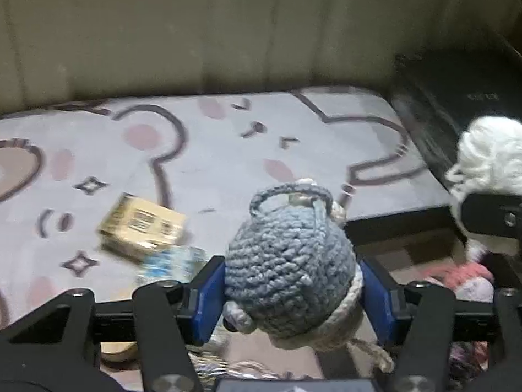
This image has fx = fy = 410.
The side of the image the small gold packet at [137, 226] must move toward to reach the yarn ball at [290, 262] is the right.
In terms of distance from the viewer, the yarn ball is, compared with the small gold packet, closer.
